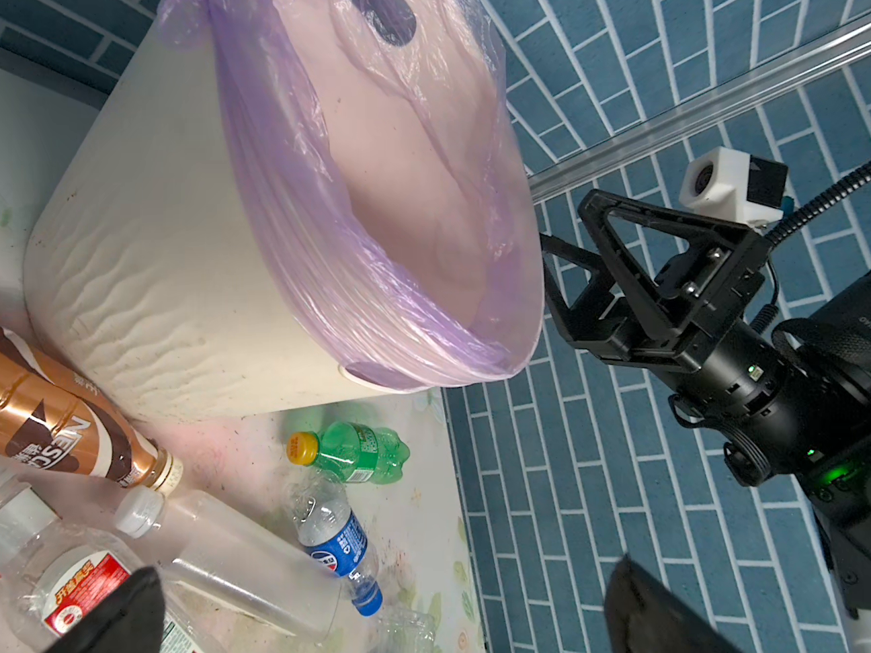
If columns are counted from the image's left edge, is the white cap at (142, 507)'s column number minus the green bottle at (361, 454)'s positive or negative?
Negative

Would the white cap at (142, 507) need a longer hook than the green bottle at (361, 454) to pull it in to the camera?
No

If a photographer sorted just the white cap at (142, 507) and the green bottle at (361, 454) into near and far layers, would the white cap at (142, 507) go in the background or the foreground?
The foreground

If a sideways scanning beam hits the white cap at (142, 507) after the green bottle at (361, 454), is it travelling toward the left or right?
Left

